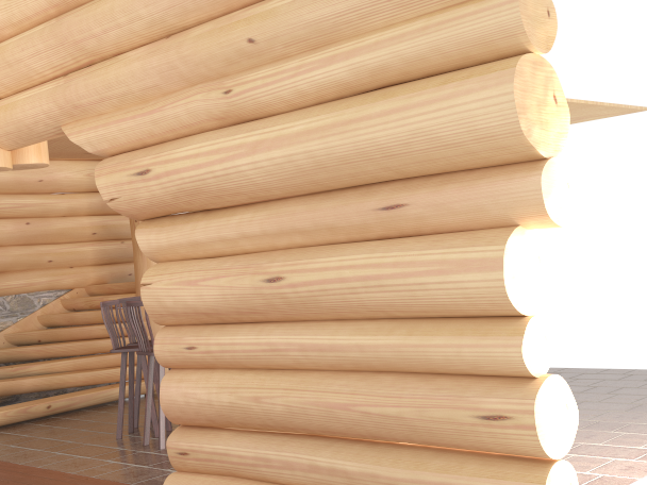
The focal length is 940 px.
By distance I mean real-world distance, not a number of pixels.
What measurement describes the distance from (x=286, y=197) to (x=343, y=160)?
69 centimetres

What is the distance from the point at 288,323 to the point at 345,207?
85cm

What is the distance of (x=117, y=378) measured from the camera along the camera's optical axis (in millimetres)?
11546

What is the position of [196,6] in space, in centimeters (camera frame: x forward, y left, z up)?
(619, 84, 155)

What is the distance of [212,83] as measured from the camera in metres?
6.15

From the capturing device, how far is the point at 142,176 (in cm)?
649

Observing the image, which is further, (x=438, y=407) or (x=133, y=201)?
(x=133, y=201)

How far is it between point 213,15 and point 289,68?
0.90m

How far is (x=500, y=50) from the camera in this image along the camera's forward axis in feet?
15.7

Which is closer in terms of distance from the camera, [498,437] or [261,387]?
[498,437]

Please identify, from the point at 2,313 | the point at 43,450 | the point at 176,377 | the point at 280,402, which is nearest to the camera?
the point at 280,402

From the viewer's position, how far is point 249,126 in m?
5.89

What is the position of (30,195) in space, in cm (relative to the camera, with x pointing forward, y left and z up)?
(1226, 388, 63)

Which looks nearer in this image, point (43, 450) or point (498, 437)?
point (498, 437)

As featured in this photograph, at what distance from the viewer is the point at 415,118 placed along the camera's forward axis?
4937 millimetres

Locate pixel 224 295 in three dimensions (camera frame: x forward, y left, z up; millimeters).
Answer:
(6019, 638, -338)

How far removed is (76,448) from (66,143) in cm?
338

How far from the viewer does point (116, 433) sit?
29.1 ft

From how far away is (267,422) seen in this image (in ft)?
19.2

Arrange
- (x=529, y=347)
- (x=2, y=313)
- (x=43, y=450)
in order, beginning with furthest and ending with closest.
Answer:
1. (x=2, y=313)
2. (x=43, y=450)
3. (x=529, y=347)

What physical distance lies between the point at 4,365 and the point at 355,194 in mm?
7929

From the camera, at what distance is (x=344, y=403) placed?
17.6 feet

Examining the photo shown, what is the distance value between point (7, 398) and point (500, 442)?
28.5ft
